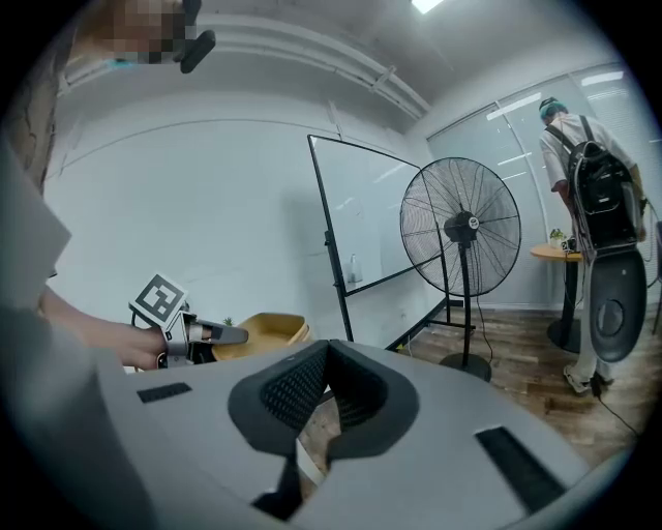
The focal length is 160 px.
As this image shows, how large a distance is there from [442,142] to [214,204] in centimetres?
264.2

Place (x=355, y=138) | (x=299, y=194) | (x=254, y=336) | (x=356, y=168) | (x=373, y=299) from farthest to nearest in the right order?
(x=355, y=138)
(x=373, y=299)
(x=299, y=194)
(x=356, y=168)
(x=254, y=336)

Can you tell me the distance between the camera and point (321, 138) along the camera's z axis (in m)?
0.79

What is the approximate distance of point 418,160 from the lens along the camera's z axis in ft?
6.21

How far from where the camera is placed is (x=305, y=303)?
972mm

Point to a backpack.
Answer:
(592,197)

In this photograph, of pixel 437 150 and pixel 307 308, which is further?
pixel 437 150

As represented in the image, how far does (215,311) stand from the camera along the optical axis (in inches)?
28.25

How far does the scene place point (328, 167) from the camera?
0.79 m

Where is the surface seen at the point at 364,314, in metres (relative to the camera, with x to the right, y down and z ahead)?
(0.276, 0.418, 1.181)

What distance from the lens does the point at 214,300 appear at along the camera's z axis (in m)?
0.72

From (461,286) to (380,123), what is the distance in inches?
89.08

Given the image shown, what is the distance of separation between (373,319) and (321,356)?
1.26 m

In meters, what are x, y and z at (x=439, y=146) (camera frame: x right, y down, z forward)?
(1.491, -1.563, 1.584)

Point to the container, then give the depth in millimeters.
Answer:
[264,331], 281 millimeters

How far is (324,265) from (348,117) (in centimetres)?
171.8

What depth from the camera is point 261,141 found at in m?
0.92

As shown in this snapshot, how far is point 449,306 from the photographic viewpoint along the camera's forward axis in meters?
1.36
